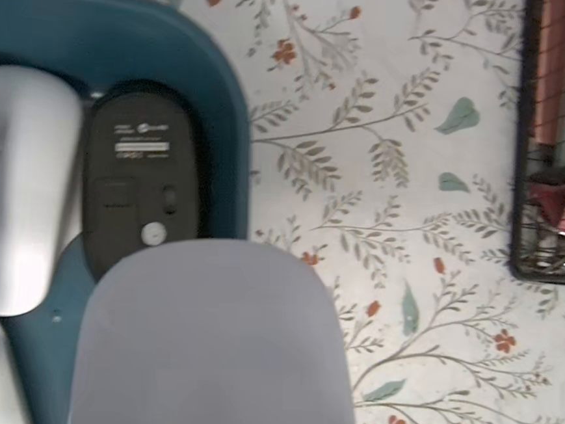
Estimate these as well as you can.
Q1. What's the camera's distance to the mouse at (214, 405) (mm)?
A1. roughly 78 mm

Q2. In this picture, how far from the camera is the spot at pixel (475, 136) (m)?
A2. roughly 0.299 m

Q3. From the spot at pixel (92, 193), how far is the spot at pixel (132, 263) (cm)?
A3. roughly 11.4 cm

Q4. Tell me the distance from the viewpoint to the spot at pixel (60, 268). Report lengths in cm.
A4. roughly 20.5 cm

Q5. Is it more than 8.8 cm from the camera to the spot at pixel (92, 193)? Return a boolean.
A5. true

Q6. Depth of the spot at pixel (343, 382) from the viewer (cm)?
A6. roughly 8.6 cm

